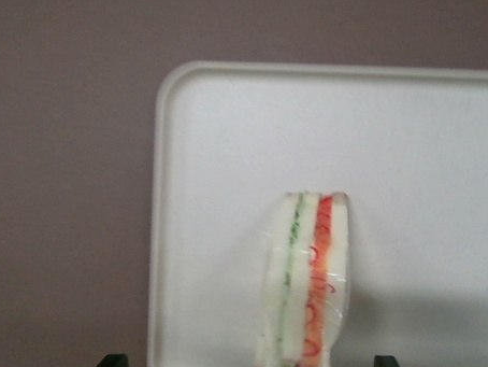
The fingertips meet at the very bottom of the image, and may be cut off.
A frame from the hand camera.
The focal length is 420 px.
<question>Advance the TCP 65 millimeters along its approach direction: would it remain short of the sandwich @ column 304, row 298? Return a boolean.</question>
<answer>true</answer>
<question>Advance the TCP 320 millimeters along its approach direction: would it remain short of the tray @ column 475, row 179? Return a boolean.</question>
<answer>false</answer>
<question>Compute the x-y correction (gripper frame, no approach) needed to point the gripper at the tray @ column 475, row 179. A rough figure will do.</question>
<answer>right: 15 centimeters, then up: 6 centimeters</answer>
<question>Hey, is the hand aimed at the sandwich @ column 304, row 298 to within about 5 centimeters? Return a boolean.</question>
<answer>true</answer>
